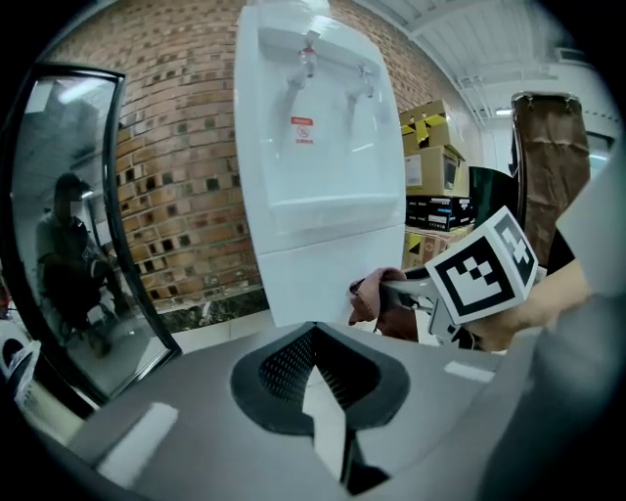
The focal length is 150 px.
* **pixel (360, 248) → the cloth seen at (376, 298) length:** 8.4 cm
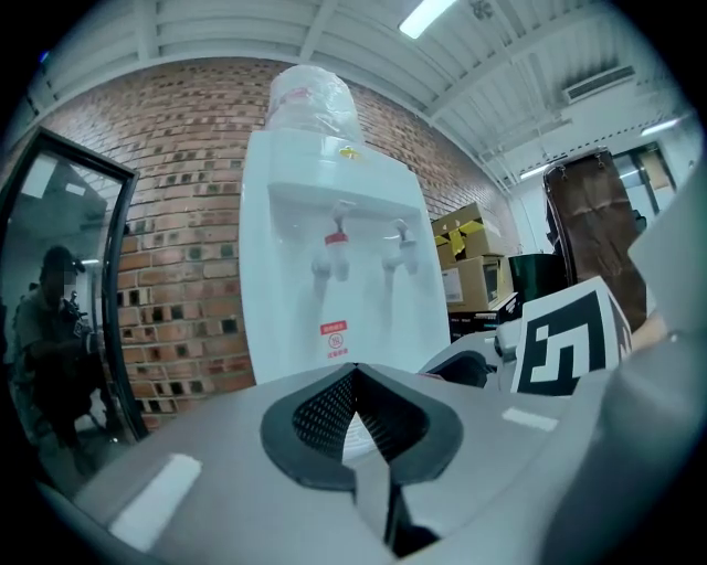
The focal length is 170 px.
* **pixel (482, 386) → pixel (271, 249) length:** 22.4 cm
